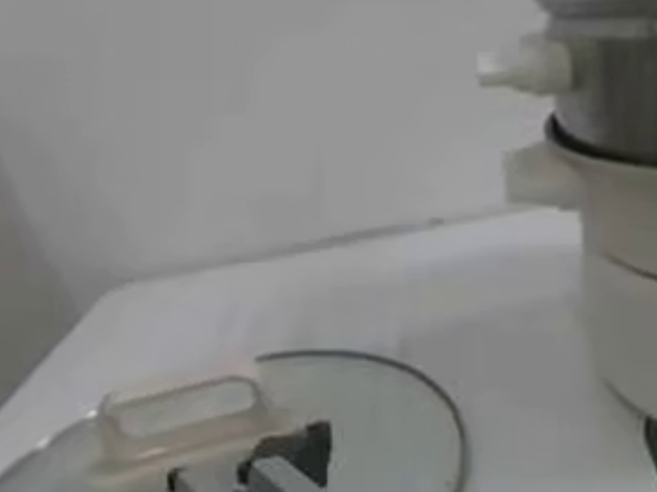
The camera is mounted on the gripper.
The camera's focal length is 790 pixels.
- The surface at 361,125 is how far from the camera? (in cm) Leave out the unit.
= 76.4
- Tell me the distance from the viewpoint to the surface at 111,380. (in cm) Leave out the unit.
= 60.9
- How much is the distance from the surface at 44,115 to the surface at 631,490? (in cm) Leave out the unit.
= 64.2
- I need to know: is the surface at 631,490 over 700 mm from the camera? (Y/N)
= N
